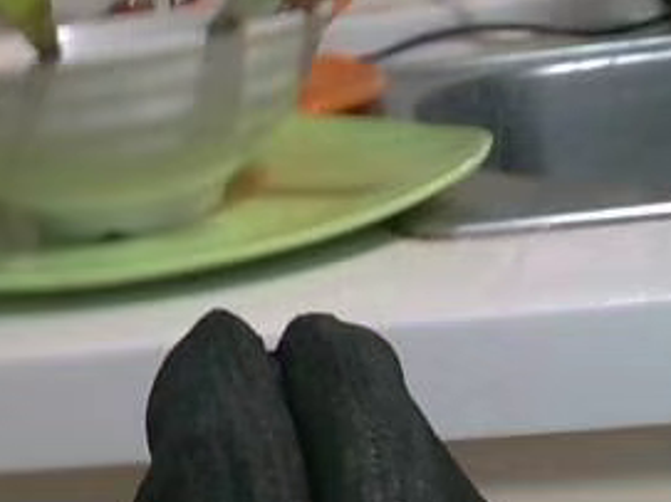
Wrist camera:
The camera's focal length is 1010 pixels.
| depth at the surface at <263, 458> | 7.1 cm |
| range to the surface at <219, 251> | 30.2 cm |
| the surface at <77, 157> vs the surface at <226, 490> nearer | The surface at <226, 490> |
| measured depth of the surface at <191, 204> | 33.7 cm |
